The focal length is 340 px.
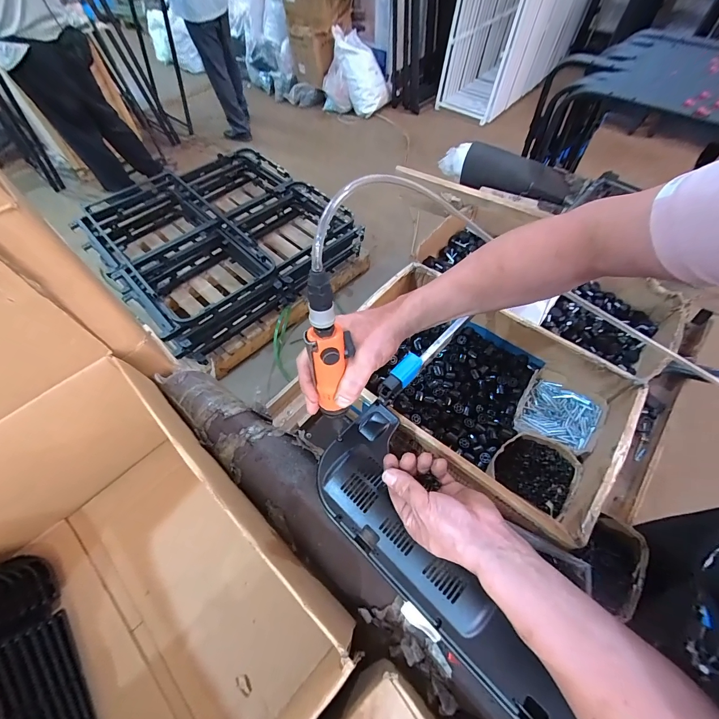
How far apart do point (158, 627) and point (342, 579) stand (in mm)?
370

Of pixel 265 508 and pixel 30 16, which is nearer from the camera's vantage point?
pixel 265 508

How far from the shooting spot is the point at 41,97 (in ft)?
5.725

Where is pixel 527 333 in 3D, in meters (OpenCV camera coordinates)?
(0.345, -0.053, 0.693)

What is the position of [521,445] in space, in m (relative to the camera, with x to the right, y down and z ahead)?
(0.322, 0.171, 0.672)

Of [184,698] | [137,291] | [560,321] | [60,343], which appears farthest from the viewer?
[137,291]

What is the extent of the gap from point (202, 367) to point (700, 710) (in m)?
1.550

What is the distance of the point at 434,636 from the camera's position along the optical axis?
394 mm

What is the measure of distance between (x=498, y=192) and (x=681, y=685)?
1.061 metres

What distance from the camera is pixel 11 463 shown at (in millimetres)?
553

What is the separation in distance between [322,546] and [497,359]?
529mm

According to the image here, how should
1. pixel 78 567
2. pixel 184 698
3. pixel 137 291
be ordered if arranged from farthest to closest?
pixel 137 291 → pixel 78 567 → pixel 184 698

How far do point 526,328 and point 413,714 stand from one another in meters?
0.612

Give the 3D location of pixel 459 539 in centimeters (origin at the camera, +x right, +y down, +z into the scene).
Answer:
(10.2, 18.5, 34.7)

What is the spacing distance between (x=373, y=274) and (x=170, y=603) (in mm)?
1676

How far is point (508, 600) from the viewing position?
32.1 centimetres

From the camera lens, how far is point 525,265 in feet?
1.220

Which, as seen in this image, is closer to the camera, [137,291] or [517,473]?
[517,473]

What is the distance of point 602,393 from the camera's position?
68.0 centimetres

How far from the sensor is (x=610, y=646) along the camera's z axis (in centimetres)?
28.9

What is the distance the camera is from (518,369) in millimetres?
747

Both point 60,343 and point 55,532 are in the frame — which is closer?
point 60,343

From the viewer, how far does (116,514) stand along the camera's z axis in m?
0.673
